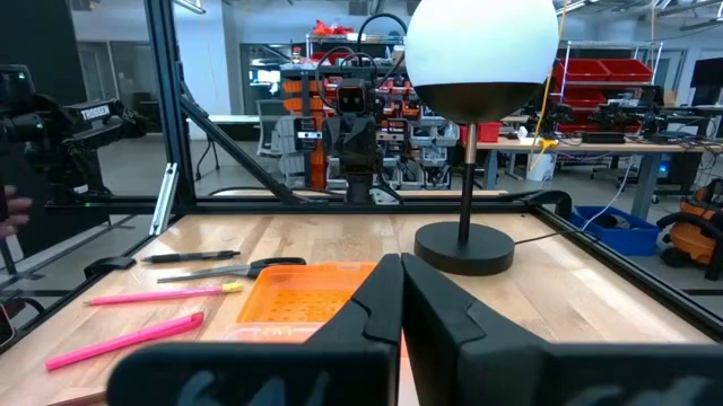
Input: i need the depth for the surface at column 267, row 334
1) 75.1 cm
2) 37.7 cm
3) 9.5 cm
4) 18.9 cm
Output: 2)
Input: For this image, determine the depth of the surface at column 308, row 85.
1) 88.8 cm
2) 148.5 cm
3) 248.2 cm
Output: 3)
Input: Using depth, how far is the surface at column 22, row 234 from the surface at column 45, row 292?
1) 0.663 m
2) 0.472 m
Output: 2)
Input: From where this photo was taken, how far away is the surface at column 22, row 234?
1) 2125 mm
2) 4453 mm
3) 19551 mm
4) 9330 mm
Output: 1)
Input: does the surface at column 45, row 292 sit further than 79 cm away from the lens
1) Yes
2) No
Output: 1)
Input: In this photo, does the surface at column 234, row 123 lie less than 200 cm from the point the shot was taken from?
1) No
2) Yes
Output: 1)
